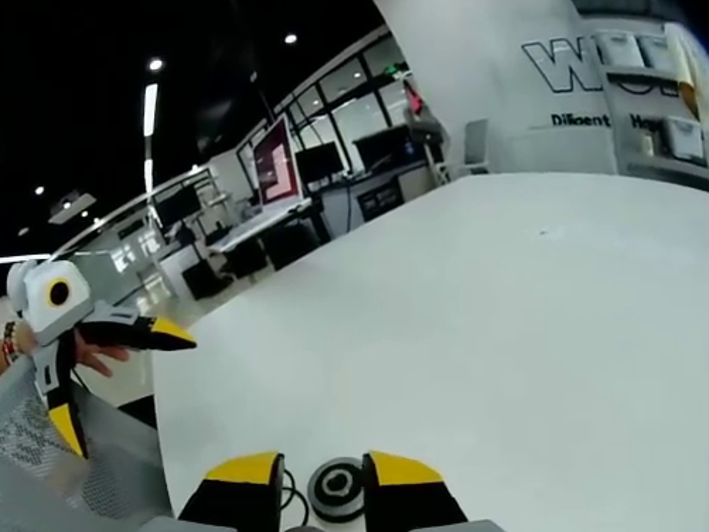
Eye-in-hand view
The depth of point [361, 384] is 250 millimetres.
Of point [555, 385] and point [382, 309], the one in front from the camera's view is point [555, 385].
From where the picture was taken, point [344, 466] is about 153 millimetres away.
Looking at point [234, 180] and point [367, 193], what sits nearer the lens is point [367, 193].
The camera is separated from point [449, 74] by 1973 millimetres.
